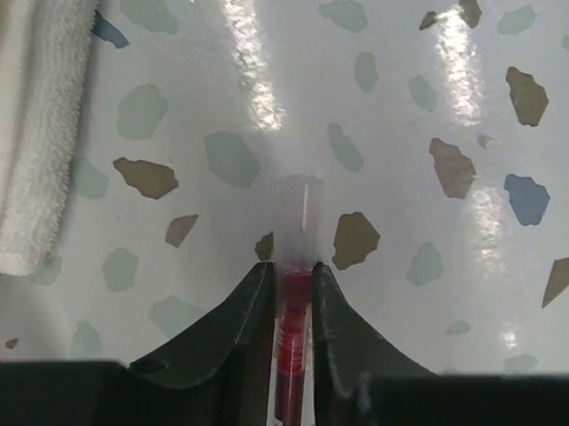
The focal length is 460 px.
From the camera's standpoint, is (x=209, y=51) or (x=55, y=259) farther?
(x=55, y=259)

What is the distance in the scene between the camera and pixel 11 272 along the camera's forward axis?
14.8cm

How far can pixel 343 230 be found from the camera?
0.485 ft

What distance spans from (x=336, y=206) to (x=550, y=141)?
0.229 feet

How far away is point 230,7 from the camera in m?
0.133

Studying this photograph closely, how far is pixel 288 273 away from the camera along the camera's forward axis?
0.478ft

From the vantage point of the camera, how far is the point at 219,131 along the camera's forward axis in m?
0.143

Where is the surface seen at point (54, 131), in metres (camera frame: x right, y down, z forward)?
(-0.066, -0.024, 0.136)

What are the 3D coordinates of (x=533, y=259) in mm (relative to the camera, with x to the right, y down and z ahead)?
(82, 15, 146)

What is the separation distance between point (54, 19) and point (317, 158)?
0.269 ft

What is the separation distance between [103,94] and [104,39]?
0.053 ft

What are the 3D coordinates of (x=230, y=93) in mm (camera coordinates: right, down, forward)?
(-16, -36, 140)

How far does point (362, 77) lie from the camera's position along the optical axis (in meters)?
0.135

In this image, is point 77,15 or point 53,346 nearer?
point 77,15

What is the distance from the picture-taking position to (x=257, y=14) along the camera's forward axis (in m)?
0.133

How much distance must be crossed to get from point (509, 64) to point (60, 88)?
0.131m

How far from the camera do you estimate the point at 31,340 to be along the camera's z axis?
16.6cm

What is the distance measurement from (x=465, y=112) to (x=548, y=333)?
0.082m

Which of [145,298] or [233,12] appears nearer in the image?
[233,12]

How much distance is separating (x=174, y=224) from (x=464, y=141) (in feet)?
0.313

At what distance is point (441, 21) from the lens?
0.130 m
